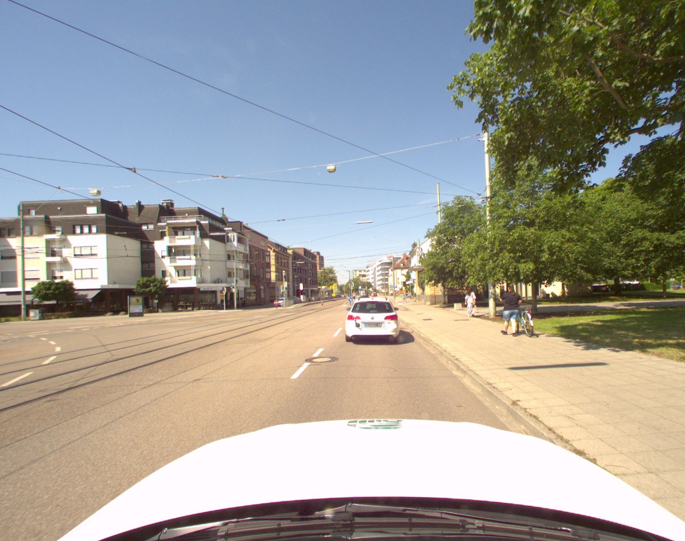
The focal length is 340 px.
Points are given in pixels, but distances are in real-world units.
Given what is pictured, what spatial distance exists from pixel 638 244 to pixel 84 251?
180ft

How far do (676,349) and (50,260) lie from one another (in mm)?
56860

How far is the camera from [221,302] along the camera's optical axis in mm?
54367

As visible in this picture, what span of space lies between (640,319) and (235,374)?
1373cm

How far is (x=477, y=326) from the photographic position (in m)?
12.9

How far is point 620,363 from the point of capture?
5320 mm

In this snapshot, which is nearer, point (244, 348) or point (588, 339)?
point (588, 339)

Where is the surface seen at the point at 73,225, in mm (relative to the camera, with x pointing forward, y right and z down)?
(45357, -33044, -5340)

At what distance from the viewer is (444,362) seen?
727 centimetres

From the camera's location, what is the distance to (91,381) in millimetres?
7365

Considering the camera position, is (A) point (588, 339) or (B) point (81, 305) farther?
(B) point (81, 305)

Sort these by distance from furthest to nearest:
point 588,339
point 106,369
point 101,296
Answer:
point 101,296
point 106,369
point 588,339

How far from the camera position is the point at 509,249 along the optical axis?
1600 centimetres

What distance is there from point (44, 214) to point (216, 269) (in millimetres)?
22442

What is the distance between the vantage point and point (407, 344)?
10095 millimetres

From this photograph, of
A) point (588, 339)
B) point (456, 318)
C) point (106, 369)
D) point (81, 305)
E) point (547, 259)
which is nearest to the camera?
point (588, 339)

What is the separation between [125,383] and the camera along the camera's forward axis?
6941 mm

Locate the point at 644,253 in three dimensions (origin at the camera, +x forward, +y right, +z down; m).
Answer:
(16.40, 15.81, -0.85)

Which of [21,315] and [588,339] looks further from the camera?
[21,315]

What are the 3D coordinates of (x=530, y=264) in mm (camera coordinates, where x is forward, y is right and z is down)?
(15551, 9105, -282)

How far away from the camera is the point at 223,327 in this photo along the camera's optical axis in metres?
19.6

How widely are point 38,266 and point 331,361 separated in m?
52.2

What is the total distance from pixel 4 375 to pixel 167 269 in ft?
143
